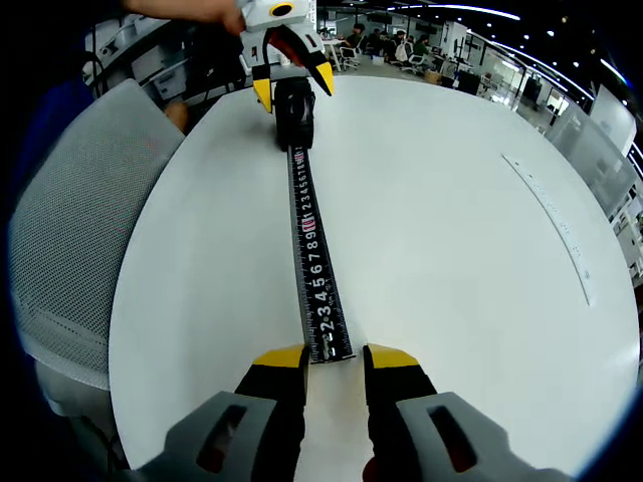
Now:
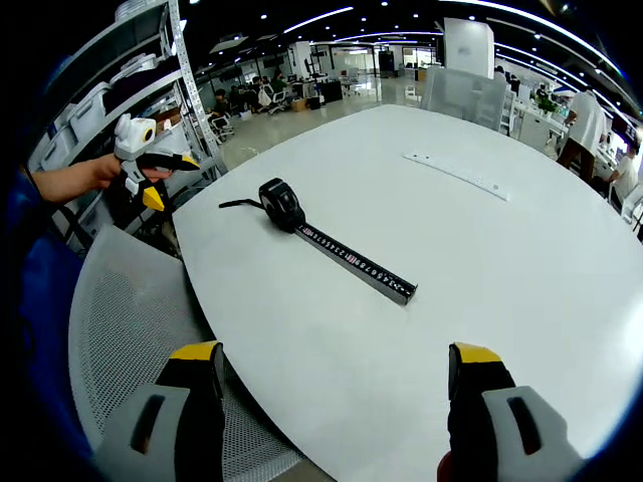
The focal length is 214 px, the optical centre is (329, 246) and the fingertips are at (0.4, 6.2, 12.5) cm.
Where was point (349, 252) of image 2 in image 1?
[314, 212]
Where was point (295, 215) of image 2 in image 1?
[301, 129]
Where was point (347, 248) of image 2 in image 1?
[316, 205]
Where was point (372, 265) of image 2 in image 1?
[320, 246]
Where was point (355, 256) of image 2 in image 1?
[315, 222]
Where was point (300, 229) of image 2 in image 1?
[294, 151]
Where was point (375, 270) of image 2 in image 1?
[316, 255]
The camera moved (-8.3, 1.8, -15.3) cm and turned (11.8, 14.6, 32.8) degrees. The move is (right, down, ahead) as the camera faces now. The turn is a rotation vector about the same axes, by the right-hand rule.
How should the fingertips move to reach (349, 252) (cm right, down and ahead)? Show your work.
Same point in image 1: (314, 212)
Lens distortion: small
Without the rotation = (314, 212) rotated by (-11.8, -14.6, -32.8) degrees = (255, 284)
Shift in x = 255 − 349 = -94 px
Pixels from centre = 255 − 329 = -74 px
Depth = (focal length × move right − pixels from centre × move ahead) / shift = (214 × (-8.3) − (-74) × (-15.3)) / (-94) = (-1776.2 − 1132.2) / (-94) = -2908.4 / (-94) = 30.9 cm
Right of the camera = (x − centre x) × depth / focal length = (349 − 329) × 30.9 / 214 = 2.9 cm
Down from the camera = (y − centre y) × depth / focal length = (252 − 246) × 30.9 / 214 = 0.9 cm
Offset = (right, down, depth) − fingertips = (2.9, 0.9, 30.9) − (0.4, 6.2, 12.5) = (2.5, -5.3, 18.4) cm
Would closing now pinch that exact spot? no
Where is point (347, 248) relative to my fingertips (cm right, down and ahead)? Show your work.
Same point in image 1: (316, 205)
Lens distortion: small
Without the rotation = (316, 205) rotated by (-11.8, -14.6, -32.8) degrees = (254, 276)
Shift in x = 254 − 347 = -93 px
Pixels from centre = 254 − 329 = -75 px
Depth = (focal length × move right − pixels from centre × move ahead) / shift = (214 × (-8.3) − (-75) × (-15.3)) / (-93) = (-1776.2 − 1147.5) / (-93) = -2923.7 / (-93) = 31.4 cm
Right of the camera = (x − centre x) × depth / focal length = (347 − 329) × 31.4 / 214 = 2.6 cm
Down from the camera = (y − centre y) × depth / focal length = (248 − 246) × 31.4 / 214 = 0.3 cm
Offset = (right, down, depth) − fingertips = (2.6, 0.3, 31.4) − (0.4, 6.2, 12.5) = (2.2, -5.9, 18.9) cm
Would closing now pinch that exact spot? no
